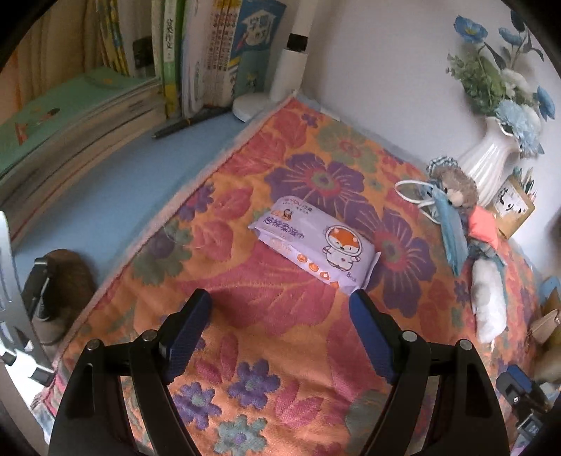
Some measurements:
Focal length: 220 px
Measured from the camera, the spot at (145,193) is 164 millimetres away.
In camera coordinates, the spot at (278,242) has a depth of 140 millimetres.
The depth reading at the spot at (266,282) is 132 millimetres.
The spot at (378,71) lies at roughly 271 millimetres from the camera.
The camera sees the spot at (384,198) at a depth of 220 millimetres.
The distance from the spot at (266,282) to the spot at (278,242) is 27 millimetres.
